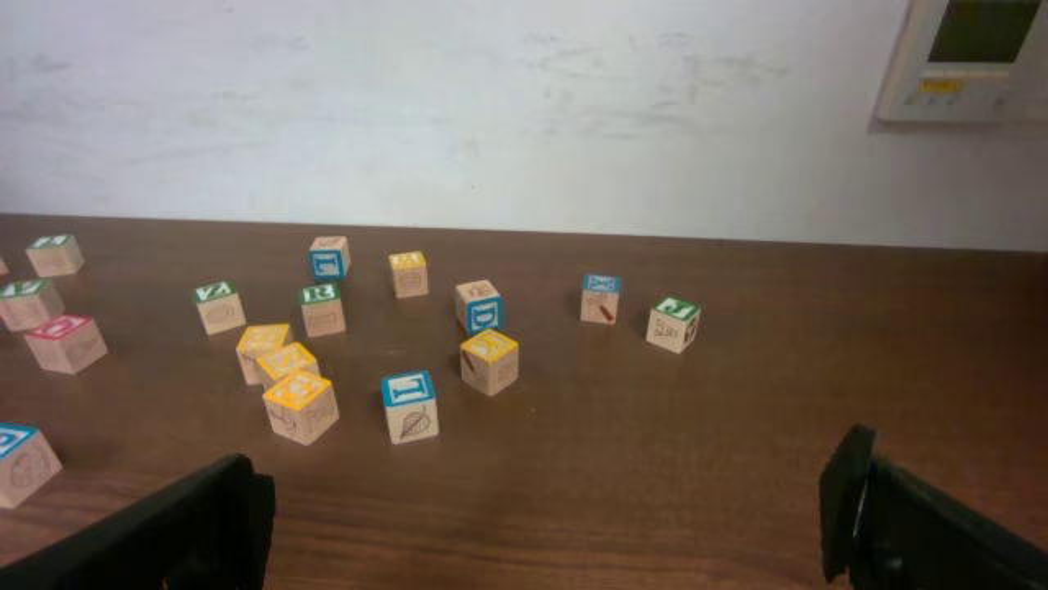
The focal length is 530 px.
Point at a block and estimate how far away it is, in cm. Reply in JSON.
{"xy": [300, 402], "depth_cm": 32.1}
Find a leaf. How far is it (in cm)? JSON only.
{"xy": [416, 420], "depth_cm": 32.9}
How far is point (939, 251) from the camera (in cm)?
60.0
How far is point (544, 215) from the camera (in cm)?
62.0
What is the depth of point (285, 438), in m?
0.336
